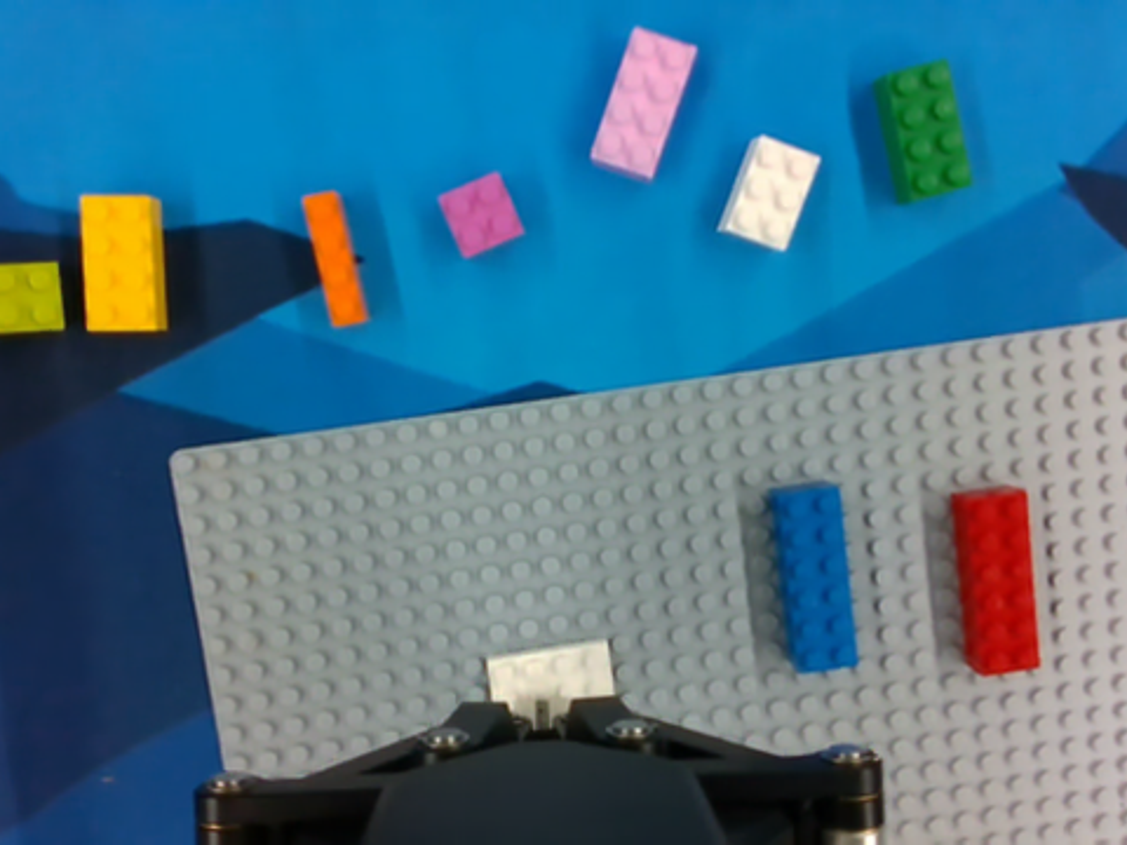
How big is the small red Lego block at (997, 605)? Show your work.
Physical size ≈ 4.7 cm
Opposite edges: (988, 491), (1003, 671)
Size in the image = √((1003 − 988)² + (671 − 491)²) = 181 px
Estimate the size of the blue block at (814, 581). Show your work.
Physical size ≈ 4.8 cm
Opposite edges: (804, 487), (824, 669)
Size in the image = √((824 − 804)² + (669 − 487)²) = 183 px
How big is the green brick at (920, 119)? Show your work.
Physical size ≈ 3.2 cm
Opposite edges: (910, 69), (936, 196)
Size in the image = √((936 − 910)² + (196 − 69)²) = 130 px
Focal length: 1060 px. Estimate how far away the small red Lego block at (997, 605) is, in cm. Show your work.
Depth = focal length × physical size ÷ size in the image = 1060 × 4.7 ÷ 181 = 27.5 cm
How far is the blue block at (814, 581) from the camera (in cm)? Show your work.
Depth = focal length × physical size ÷ size in the image = 1060 × 4.8 ÷ 183 = 27.8 cm
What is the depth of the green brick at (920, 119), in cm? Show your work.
Depth = focal length × physical size ÷ size in the image = 1060 × 3.2 ÷ 130 = 26.1 cm
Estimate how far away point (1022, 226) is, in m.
0.278
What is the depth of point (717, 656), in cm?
28.7
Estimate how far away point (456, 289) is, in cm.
27.2
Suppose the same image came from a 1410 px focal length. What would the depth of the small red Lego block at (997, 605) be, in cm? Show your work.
Depth = focal length × physical size ÷ size in the image = 1410 × 4.7 ÷ 181 = 36.6 cm
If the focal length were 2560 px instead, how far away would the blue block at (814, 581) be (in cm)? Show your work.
Depth = focal length × physical size ÷ size in the image = 2560 × 4.8 ÷ 183 = 67.1 cm
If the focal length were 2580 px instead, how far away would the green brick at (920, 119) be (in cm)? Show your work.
Depth = focal length × physical size ÷ size in the image = 2580 × 3.2 ÷ 130 = 63.5 cm
